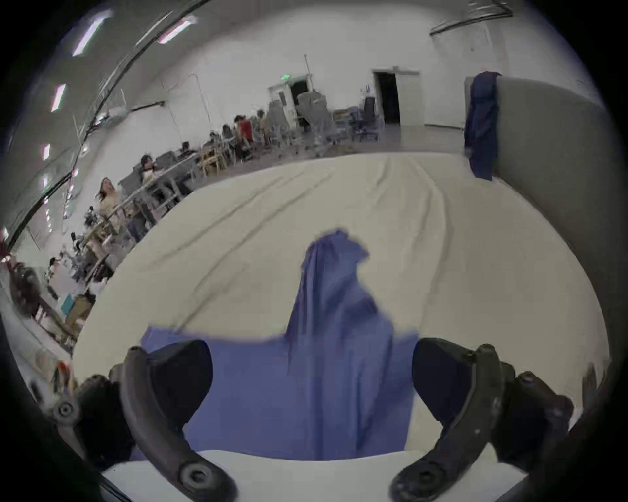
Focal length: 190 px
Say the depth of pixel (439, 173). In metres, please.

Pixel (439, 173) sits about 0.611 metres away.

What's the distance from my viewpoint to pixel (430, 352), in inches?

Maybe 7.0 inches.

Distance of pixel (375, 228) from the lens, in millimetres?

The camera is 430 millimetres from pixel (375, 228).

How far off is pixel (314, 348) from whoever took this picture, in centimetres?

25.8 centimetres from the camera.

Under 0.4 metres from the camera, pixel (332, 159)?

no

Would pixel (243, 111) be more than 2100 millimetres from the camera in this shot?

yes

